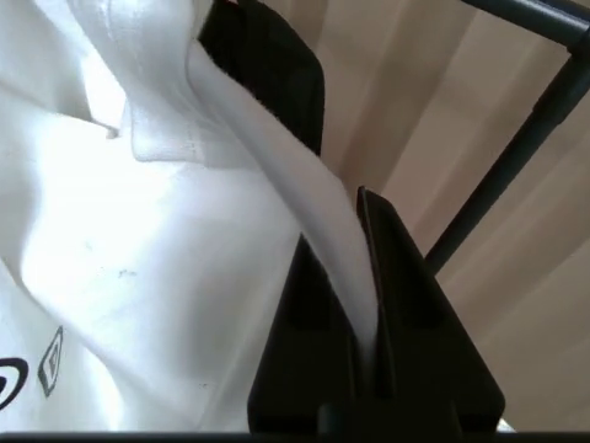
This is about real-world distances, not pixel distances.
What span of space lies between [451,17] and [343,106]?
226mm

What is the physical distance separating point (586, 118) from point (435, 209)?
1.010 feet

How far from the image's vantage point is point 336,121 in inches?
28.84

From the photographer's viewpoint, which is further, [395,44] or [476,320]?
[476,320]

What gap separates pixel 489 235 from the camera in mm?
757

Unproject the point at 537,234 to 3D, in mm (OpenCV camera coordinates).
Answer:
(450, 24, 704)

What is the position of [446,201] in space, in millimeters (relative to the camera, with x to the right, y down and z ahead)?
(300, -40, 764)

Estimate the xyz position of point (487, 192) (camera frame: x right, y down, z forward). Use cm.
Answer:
(15.4, -2.3, 30.8)

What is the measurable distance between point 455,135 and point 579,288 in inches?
16.10

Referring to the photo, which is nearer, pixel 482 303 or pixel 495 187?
pixel 495 187

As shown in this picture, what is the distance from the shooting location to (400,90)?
64.8 centimetres

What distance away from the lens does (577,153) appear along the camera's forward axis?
1.904 feet

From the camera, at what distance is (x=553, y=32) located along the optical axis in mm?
227

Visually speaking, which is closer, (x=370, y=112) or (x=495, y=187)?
(x=495, y=187)

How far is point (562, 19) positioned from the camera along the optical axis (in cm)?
22.1

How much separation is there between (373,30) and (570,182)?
1.318ft

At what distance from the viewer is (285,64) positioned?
0.430m

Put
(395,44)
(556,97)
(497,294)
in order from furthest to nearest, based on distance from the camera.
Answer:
1. (497,294)
2. (395,44)
3. (556,97)

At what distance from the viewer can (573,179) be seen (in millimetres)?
608

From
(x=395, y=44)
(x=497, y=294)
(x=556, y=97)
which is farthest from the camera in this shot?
(x=497, y=294)

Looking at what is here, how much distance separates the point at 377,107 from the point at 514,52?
0.224m

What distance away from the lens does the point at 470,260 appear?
32.14 inches

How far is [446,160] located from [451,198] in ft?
0.293
